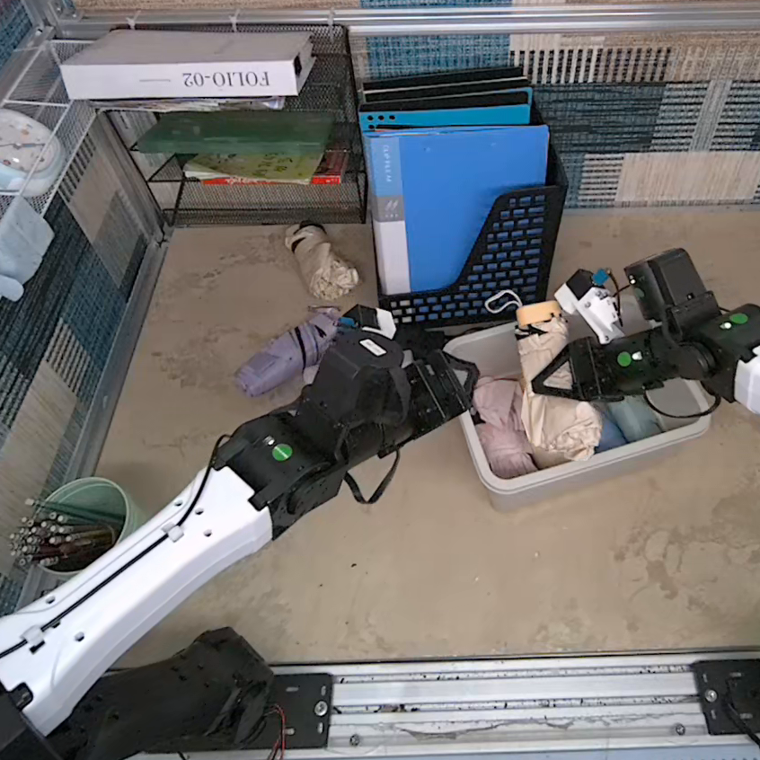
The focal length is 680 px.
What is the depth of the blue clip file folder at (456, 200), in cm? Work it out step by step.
Endpoints: (456, 126), (456, 275)
True size ~ 21.7 cm
Size in pixels = 275 - 126 = 149 px
Depth = focal length * true size / size in pixels = 680 * 21.7 / 149 = 99.0 cm
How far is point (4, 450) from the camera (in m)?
0.856
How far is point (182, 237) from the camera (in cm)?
124.2
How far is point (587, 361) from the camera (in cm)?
71.2
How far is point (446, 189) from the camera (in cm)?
92.8
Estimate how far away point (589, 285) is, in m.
0.769
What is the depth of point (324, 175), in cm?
101.2
